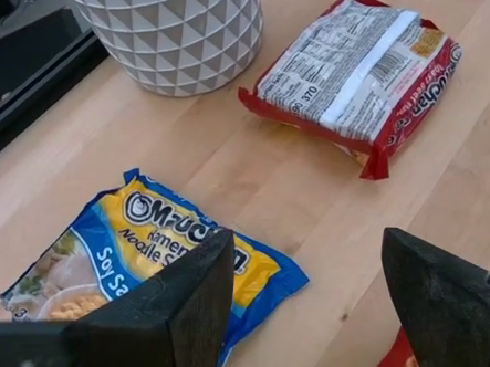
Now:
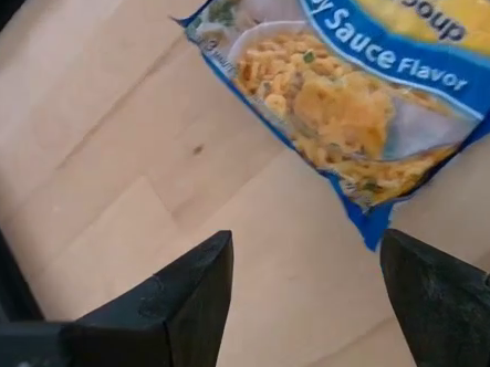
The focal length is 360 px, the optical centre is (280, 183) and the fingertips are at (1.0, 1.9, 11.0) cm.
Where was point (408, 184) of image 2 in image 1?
out of view
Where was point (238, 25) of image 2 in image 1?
[45, 293]
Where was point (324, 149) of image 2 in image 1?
out of view
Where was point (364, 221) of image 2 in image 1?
out of view
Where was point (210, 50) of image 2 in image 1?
[20, 316]
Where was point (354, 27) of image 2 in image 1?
[128, 287]
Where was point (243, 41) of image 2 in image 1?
[49, 305]
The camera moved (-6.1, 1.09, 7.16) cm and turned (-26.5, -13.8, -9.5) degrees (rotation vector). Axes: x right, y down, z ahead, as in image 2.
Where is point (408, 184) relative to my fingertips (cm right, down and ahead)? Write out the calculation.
Same point in image 1: out of view, so can't triangulate
Estimated depth ≈ 13.1 cm
Right of the camera = (x − centre x) × depth / focal length = (408 − 280) × 13.1 / 360 = 4.7 cm
Down from the camera = (y − centre y) × depth / focal length = (184 − 183) × 13.1 / 360 = 0.0 cm
From the fingertips = (right, down, depth) − fingertips = (4.7, 0.0, 13.1) − (1.0, 1.9, 11.0) = (3.7, -1.9, 2.1) cm
Would closing now pinch that exact spot? no
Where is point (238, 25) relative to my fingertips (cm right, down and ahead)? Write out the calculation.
Same point in image 1: (45, 293)
Lens distortion: small
Without the rotation = (45, 293) rotated by (26.5, 13.8, 9.5) degrees = (156, 91)
Disparity in x = 156 − 238 = -82 px
Pixels from centre = 156 − 280 = -124 px
Depth = (focal length × move right − pixels from centre × move ahead) / disparity = (360 × (-6.1) − (-124) × 7.16) / (-82) = (-2196 − (-887.84)) / (-82) = -1308.16 / (-82) = 16.0 cm
Right of the camera = (x − centre x) × depth / focal length = (238 − 280) × 16.0 / 360 = -1.9 cm
Down from the camera = (y − centre y) × depth / focal length = (25 − 183) × 16.0 / 360 = -7.0 cm
From the fingertips = (right, down, depth) − fingertips = (-1.9, -7.0, 16.0) − (1.0, 1.9, 11.0) = (-2.9, -8.9, 5.0) cm
Would closing now pinch that exact spot? no
